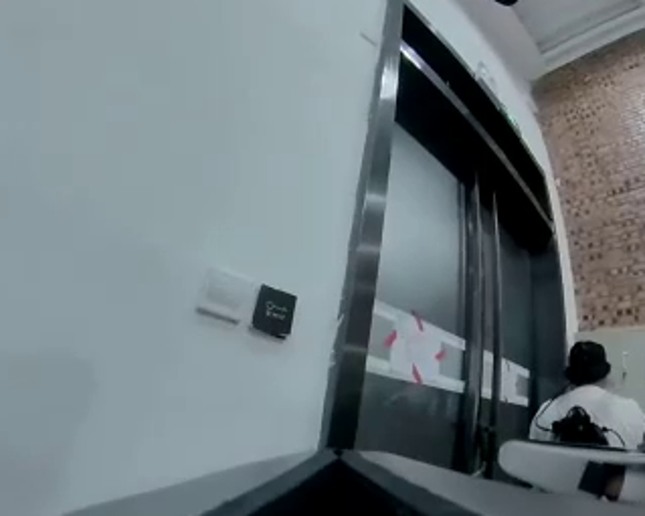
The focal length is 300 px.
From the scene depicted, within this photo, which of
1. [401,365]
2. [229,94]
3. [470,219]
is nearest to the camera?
[229,94]

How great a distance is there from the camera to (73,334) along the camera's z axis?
1.294 feet

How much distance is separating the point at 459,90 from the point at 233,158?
169.3 cm

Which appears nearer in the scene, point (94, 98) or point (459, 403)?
point (94, 98)

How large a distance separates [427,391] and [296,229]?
2.869 feet

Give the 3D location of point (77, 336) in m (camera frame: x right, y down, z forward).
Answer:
(-0.386, 0.109, 0.398)

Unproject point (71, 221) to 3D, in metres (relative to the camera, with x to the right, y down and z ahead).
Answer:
(-0.412, -0.074, 0.434)

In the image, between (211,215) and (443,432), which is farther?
(443,432)

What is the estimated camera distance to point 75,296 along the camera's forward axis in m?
0.412

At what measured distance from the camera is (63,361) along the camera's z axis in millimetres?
374

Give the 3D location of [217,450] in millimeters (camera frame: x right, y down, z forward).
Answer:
(-195, 339, 465)

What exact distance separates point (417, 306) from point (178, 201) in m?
0.950

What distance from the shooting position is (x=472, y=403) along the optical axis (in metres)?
1.207

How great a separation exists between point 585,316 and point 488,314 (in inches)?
67.88

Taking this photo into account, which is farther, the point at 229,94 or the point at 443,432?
the point at 443,432

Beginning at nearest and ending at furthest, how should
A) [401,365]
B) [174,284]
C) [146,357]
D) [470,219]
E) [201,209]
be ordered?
[146,357] → [174,284] → [201,209] → [401,365] → [470,219]

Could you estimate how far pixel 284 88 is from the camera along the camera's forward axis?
31.15 inches

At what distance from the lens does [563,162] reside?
2748mm

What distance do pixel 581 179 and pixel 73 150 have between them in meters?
3.766

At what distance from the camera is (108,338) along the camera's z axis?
16.73 inches

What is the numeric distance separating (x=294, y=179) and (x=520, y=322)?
1912 mm

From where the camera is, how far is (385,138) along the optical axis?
92.6 centimetres

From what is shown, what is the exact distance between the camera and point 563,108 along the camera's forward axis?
2843mm
